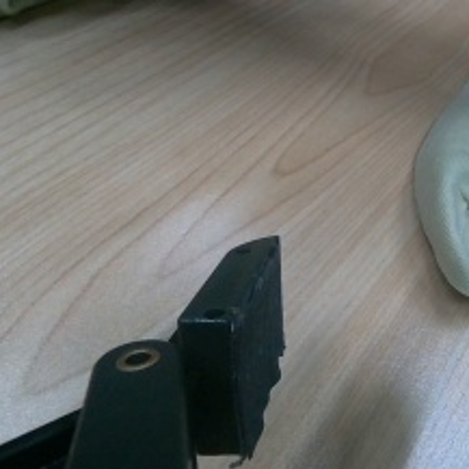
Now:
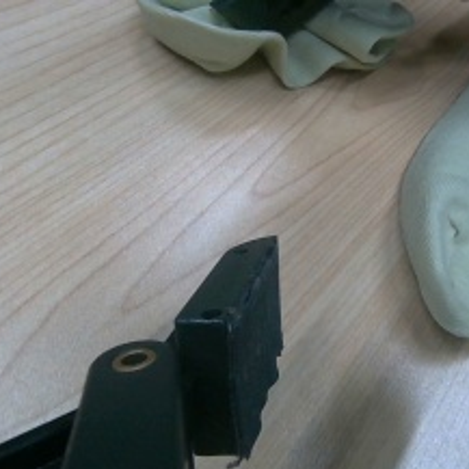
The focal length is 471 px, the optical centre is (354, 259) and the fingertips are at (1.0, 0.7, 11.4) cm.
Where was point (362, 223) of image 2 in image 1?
[379, 198]
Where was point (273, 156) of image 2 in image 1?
[292, 138]
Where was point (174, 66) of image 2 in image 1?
[196, 57]
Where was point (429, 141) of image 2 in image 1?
[440, 123]
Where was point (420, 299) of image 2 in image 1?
[436, 266]
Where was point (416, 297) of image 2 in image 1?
[431, 265]
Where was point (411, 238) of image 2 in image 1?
[426, 212]
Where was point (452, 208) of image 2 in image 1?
[464, 182]
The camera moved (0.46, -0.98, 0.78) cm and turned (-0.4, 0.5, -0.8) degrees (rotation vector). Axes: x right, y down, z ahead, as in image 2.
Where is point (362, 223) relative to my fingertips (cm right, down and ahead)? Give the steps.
Match in image 1: (379, 198)
Lens distortion: small
Without the rotation = (379, 198) rotated by (0.4, -0.5, 0.8) degrees = (376, 195)
Shift in y = 195 − 223 = -28 px
Pixels from centre = 195 − 259 = -64 px
Depth = (focal length × move down − pixels from centre × move ahead) ÷ shift = (471 × (-0.98) − (-64) × 0.78) ÷ (-28) = (-461.58 − (-49.92)) ÷ (-28) = -411.66 ÷ (-28) = 14.7 cm
Right of the camera = (x − centre x) × depth ÷ focal length = (362 − 354) × 14.7 ÷ 471 = 0.2 cm
Down from the camera = (y − centre y) × depth ÷ focal length = (223 − 259) × 14.7 ÷ 471 = -1.1 cm
Offset = (right, down, depth) − fingertips = (0.2, -1.1, 14.7) − (1.0, 0.7, 11.4) = (-0.8, -1.8, 3.3) cm
Would closing now pinch that exact spot? no
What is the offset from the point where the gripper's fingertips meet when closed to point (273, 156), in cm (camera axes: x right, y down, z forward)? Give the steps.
Match in image 1: (292, 138)
Lens distortion: small
Without the rotation = (292, 138) rotated by (0.4, -0.5, 0.8) degrees = (289, 133)
Shift in y = 133 − 156 = -23 px
Pixels from centre = 133 − 259 = -126 px
Depth = (focal length × move down − pixels from centre × move ahead) ÷ shift = (471 × (-0.98) − (-126) × 0.78) ÷ (-23) = (-461.58 − (-98.28)) ÷ (-23) = -363.3 ÷ (-23) = 15.8 cm
Right of the camera = (x − centre x) × depth ÷ focal length = (273 − 354) × 15.8 ÷ 471 = -2.7 cm
Down from the camera = (y − centre y) × depth ÷ focal length = (156 − 259) × 15.8 ÷ 471 = -3.5 cm
Offset = (right, down, depth) − fingertips = (-2.7, -3.5, 15.8) − (1.0, 0.7, 11.4) = (-3.7, -4.2, 4.4) cm
Would closing now pinch that exact spot? no
